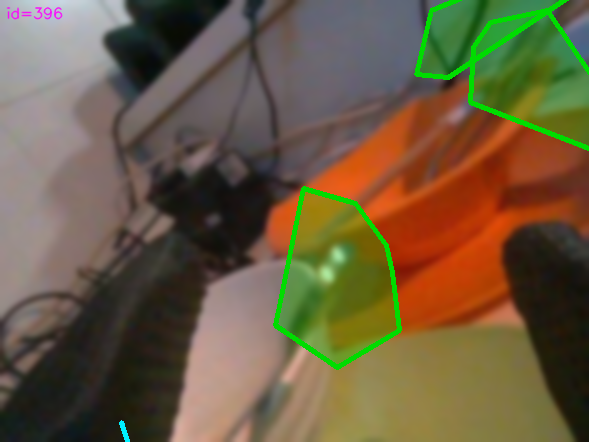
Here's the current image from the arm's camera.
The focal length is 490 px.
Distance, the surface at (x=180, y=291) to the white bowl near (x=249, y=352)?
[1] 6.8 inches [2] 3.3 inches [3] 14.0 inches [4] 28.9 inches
1
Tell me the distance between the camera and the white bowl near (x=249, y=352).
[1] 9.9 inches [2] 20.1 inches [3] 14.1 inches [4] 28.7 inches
1
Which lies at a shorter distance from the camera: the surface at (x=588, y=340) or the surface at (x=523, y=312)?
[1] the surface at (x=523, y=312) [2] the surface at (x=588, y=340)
2
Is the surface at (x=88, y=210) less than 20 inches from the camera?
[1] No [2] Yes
1
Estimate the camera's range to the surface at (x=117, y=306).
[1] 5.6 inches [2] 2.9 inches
2
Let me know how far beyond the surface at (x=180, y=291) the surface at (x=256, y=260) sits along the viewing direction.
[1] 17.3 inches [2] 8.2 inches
1
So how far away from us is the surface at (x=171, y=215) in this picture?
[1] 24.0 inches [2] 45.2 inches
1
